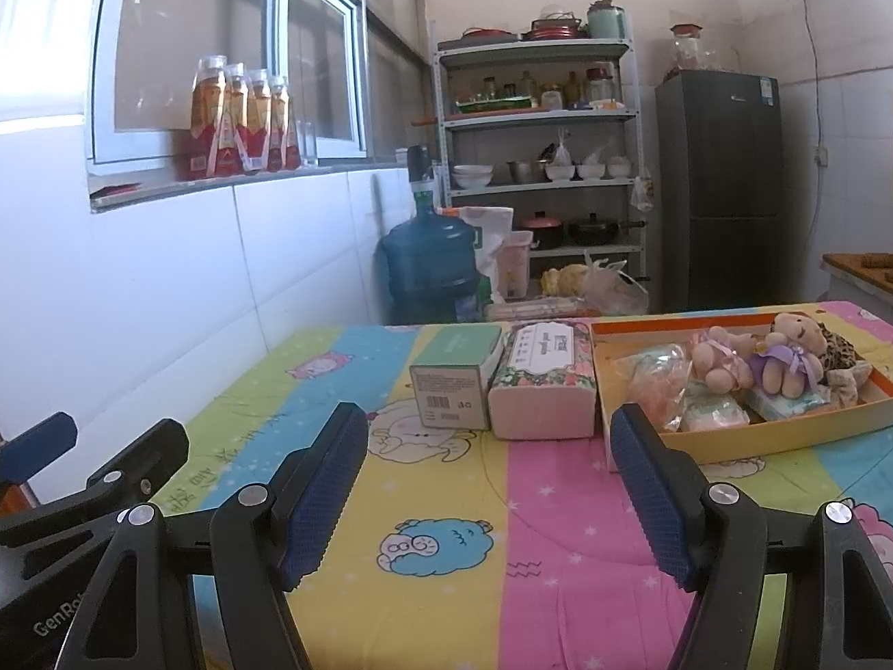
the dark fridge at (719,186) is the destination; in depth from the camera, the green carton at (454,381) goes farther
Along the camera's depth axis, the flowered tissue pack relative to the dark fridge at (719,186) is closer.
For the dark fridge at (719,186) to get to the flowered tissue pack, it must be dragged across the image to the left.
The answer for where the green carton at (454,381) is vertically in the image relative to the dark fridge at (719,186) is down.
